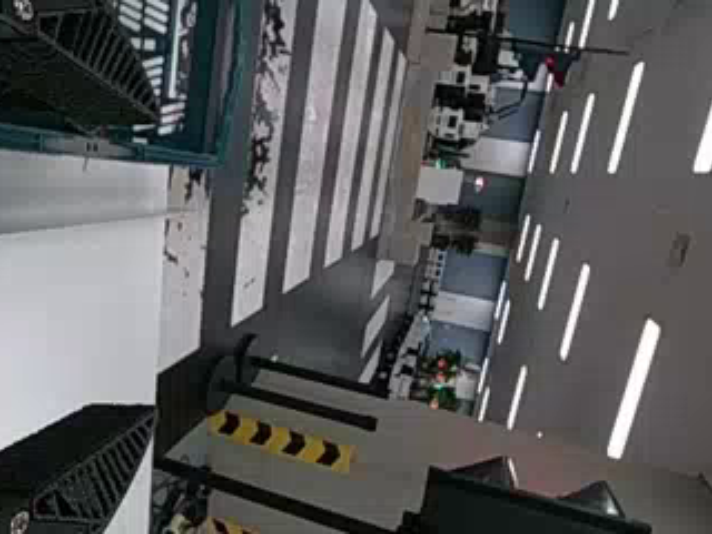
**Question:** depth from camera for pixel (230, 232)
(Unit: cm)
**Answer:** 240.9 centimetres

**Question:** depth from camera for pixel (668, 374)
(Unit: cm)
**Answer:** 342.4 centimetres

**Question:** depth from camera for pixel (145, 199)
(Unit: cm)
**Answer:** 55.0 centimetres

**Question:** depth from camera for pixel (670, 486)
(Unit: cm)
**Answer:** 263.0 centimetres

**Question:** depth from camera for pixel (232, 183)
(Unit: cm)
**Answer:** 234.6 centimetres

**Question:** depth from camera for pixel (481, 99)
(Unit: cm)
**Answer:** 921.7 centimetres

